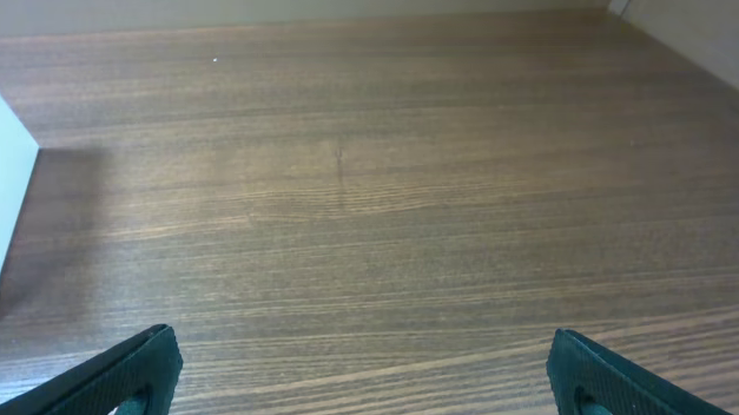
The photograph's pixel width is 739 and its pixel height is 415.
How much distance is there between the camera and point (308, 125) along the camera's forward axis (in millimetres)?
383

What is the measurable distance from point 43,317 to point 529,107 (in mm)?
461

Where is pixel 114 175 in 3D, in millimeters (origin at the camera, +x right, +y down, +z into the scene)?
(-221, -28, 326)

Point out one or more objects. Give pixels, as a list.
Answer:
- container [6,196]

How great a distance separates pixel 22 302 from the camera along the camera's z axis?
243 millimetres

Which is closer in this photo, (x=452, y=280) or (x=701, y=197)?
(x=452, y=280)

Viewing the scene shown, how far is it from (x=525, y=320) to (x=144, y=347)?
0.229 m

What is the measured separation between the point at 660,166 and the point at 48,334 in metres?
0.502

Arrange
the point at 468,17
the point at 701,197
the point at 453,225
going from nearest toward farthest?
the point at 453,225
the point at 701,197
the point at 468,17

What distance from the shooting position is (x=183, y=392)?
0.692ft

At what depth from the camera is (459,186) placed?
332 millimetres

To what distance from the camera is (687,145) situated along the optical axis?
38.3cm

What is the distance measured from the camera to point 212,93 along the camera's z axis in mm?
419

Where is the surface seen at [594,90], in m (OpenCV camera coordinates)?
(0.265, -0.138, 0.451)

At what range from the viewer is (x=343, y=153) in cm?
35.6

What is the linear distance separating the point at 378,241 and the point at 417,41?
0.350 metres

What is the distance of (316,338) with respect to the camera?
23.5 centimetres

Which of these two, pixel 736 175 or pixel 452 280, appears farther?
pixel 736 175
